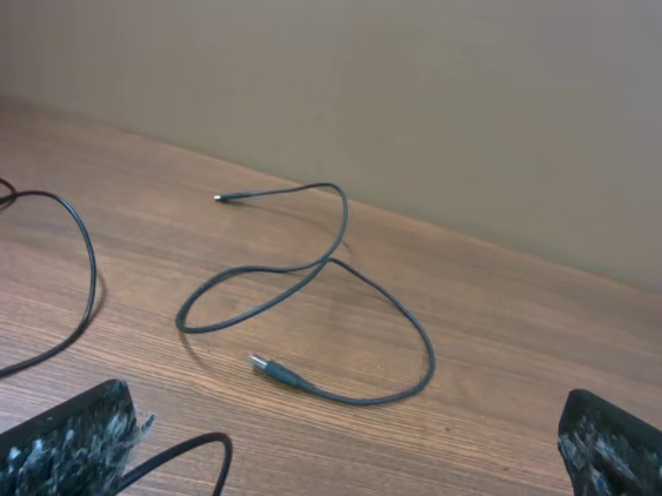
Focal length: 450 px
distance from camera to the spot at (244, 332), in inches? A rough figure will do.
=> 14 in
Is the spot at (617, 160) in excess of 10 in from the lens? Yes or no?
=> Yes
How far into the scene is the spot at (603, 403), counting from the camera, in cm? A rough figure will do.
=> 8 cm
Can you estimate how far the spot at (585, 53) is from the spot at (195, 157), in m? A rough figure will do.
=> 0.51 m
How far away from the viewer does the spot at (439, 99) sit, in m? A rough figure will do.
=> 0.56 m
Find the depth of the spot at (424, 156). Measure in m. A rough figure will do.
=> 0.60 m
